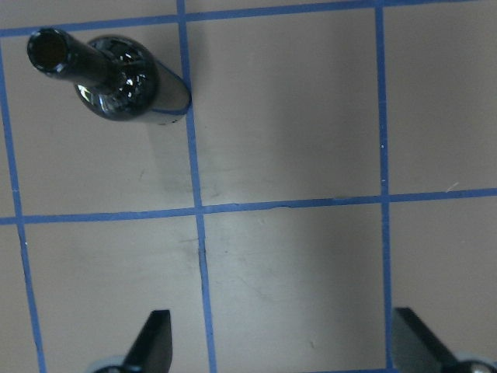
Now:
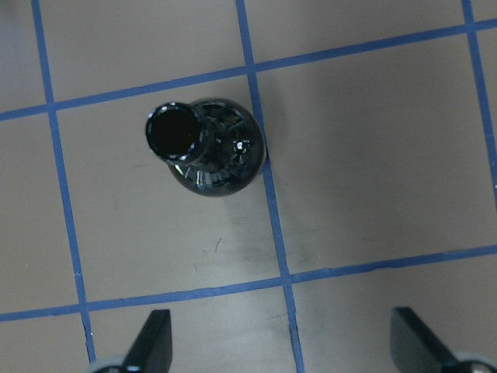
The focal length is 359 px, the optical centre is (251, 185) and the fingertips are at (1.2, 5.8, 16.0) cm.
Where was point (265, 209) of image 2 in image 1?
[185, 147]
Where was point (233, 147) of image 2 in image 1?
[123, 76]
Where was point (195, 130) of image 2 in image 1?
[64, 50]
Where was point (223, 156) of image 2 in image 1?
[114, 82]
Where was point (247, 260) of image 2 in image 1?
[166, 191]
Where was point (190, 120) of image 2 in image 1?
[61, 43]
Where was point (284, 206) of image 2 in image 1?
[202, 146]
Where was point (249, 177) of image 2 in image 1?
[145, 105]
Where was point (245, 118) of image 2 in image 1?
[145, 58]
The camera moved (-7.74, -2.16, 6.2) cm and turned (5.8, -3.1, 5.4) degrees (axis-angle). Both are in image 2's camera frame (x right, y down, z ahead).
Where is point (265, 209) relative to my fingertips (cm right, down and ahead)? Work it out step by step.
Same point in image 1: (185, 147)
Lens distortion: small
With the camera's turn undone = (185, 147) rotated by (-5.8, 3.1, -5.4) degrees = (204, 189)
Shift in x = 204 - 265 = -61 px
Pixels from centre = 204 - 251 = -47 px
Depth = (focal length * move right - pixels from centre * move ahead) / shift = (359 * (-7.74) - (-47) * 6.2) / (-61) = (-2778.66 - (-291.4)) / (-61) = -2487.26 / (-61) = 40.8 cm
Right of the camera = (x - centre x) * depth / focal length = (265 - 251) * 40.8 / 359 = 1.6 cm
Down from the camera = (y - centre y) * depth / focal length = (209 - 185) * 40.8 / 359 = 2.7 cm
Offset = (right, down, depth) - fingertips = (1.6, 2.7, 40.8) - (1.2, 5.8, 16.0) = (0.4, -3.1, 24.8) cm
Is that point where the fingertips would close? no
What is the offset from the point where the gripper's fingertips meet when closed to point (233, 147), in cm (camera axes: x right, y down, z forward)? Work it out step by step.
Same point in image 1: (123, 76)
Lens distortion: small
With the camera's turn undone = (123, 76) rotated by (-5.8, 3.1, -5.4) degrees = (140, 127)
Shift in x = 140 - 233 = -93 px
Pixels from centre = 140 - 251 = -111 px
Depth = (focal length * move right - pixels from centre * move ahead) / shift = (359 * (-7.74) - (-111) * 6.2) / (-93) = (-2778.66 - (-688.2)) / (-93) = -2090.46 / (-93) = 22.5 cm
Right of the camera = (x - centre x) * depth / focal length = (233 - 251) * 22.5 / 359 = -1.1 cm
Down from the camera = (y - centre y) * depth / focal length = (147 - 185) * 22.5 / 359 = -2.4 cm
Offset = (right, down, depth) - fingertips = (-1.1, -2.4, 22.5) - (1.2, 5.8, 16.0) = (-2.3, -8.2, 6.5) cm
Is that point where the fingertips would close? no
